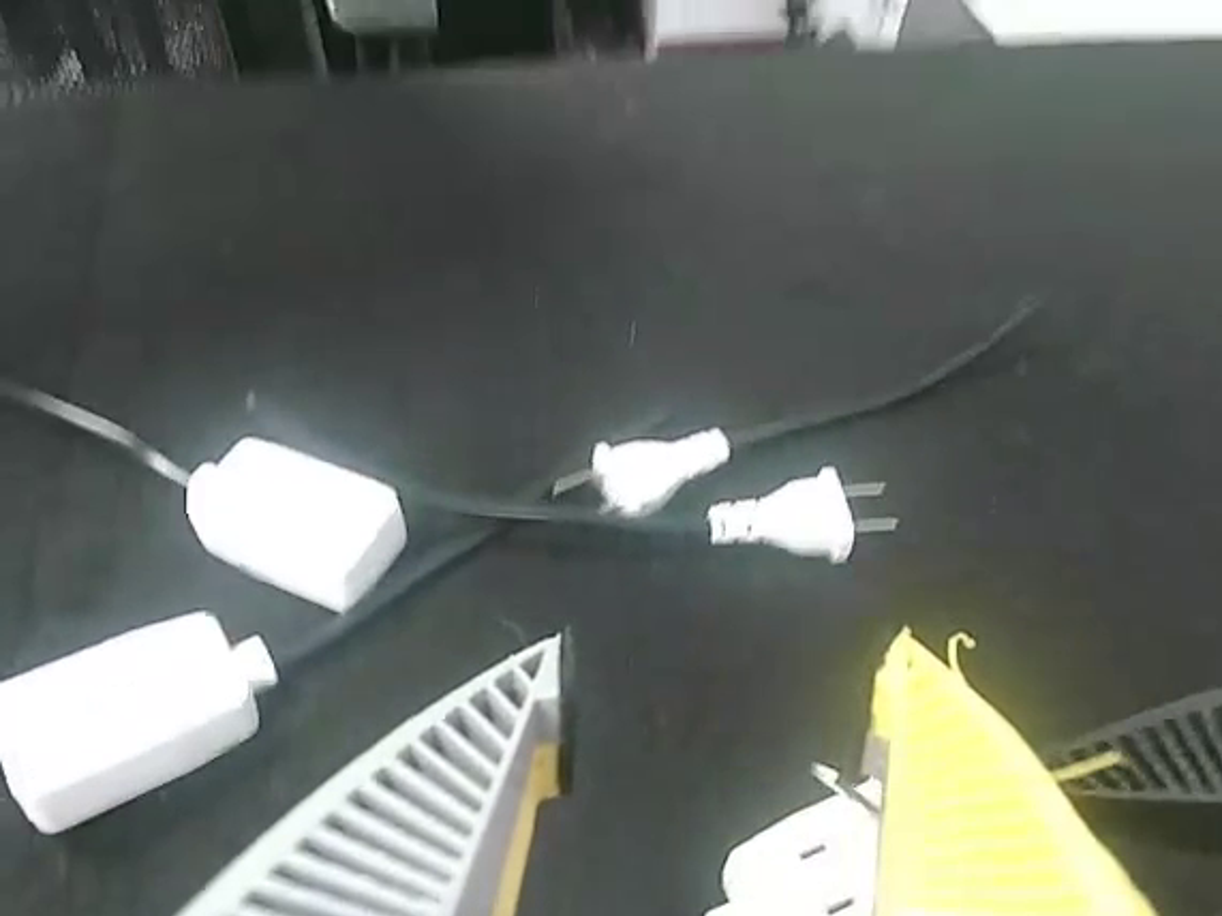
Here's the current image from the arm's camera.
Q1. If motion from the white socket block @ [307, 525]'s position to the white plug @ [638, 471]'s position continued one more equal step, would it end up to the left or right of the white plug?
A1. Right

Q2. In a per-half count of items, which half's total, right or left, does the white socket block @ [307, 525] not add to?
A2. Right

